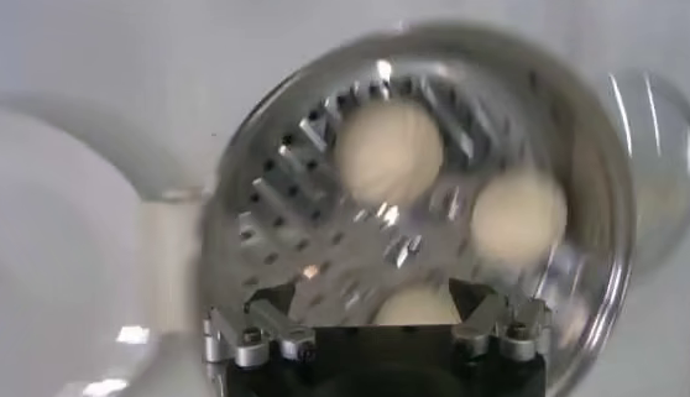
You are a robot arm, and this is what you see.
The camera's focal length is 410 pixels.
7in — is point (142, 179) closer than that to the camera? No.
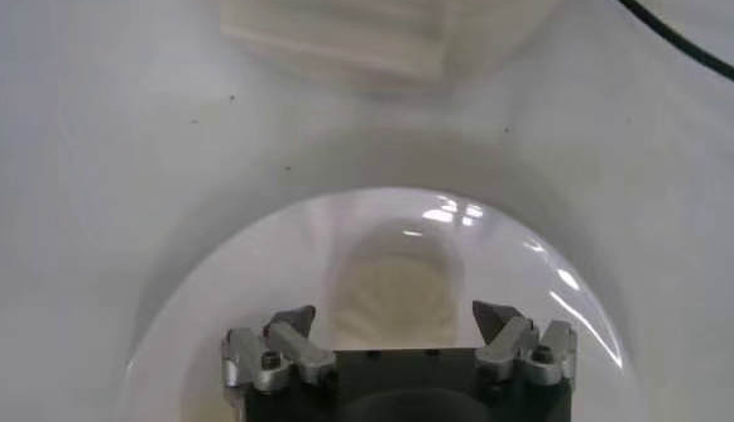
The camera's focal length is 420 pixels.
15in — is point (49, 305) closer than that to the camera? Yes.
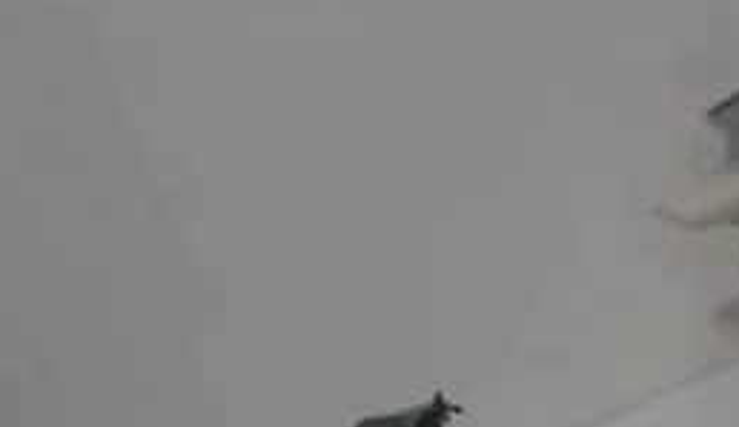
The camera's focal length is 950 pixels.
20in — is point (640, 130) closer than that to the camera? No.
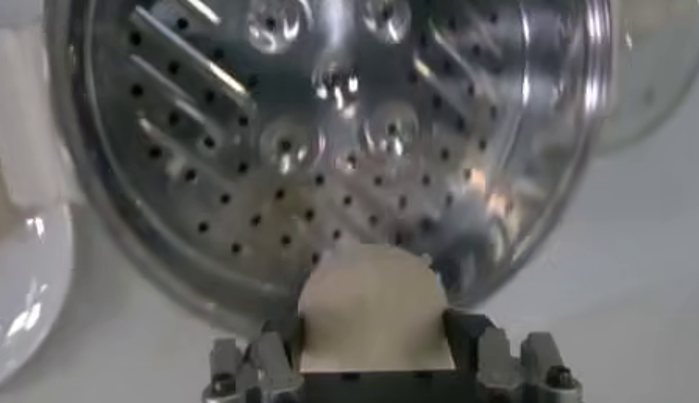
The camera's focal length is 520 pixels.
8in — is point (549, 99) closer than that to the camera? No.
